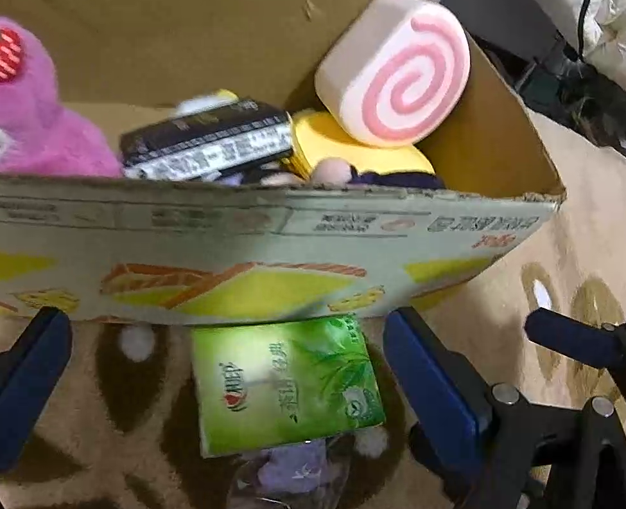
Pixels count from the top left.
- Is it the case that the pink swirl cushion at pixel column 395, row 76 is closer to the camera than the open cardboard box at pixel column 208, row 250? Write 1 for yes and 0 for no.
= 0
- If I'm looking through this camera, how far away is point column 112, row 92, in cm?
= 20
- Find the depth of point column 344, row 506. [cm]
= 17
- Let me know the depth of the pink plush at pixel column 3, row 115. [cm]
= 8
- Does point column 175, row 148 or the green tissue pack at pixel column 286, row 385 sit farther from the camera?
= green tissue pack at pixel column 286, row 385
- how far is it the pink swirl cushion at pixel column 395, row 76 to the open cardboard box at pixel column 208, row 250
[cm]
= 12
